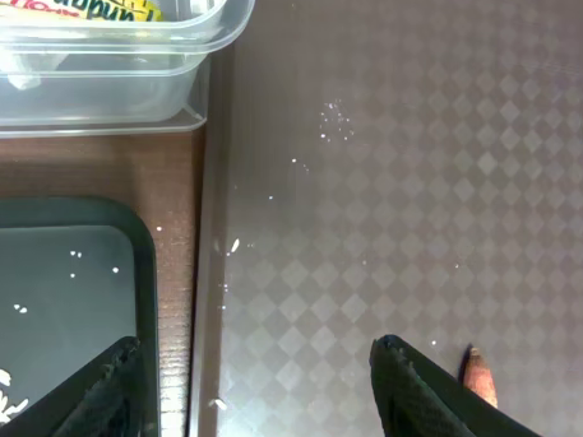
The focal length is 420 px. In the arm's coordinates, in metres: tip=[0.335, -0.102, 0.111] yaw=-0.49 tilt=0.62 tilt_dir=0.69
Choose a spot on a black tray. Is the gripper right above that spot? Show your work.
Black tray: pixel (10, 265)
Going straight down, the gripper lands at: (192, 301)
Offset right in the image ~ -0.085 m
Offset up in the image ~ 0.018 m
Image right, in the arm's axes = (cos(yaw), sin(yaw)) = (cos(-0.49), sin(-0.49)) = (0.882, -0.471)
Image up, in the arm's axes = (-sin(yaw), cos(yaw)) = (0.471, 0.882)
Move = offset right * image right + offset up * image up = -0.085 * (0.882, -0.471) + 0.018 * (0.471, 0.882) = (-0.066, 0.056) m
Target = tip + move = (0.335, -0.102) + (-0.066, 0.056) = (0.269, -0.046) m
Length of the move = sqrt((-0.066)**2 + 0.056**2) = 0.087 m
Lined up (within 0.02 m)? 0.087 >= 0.02, so no
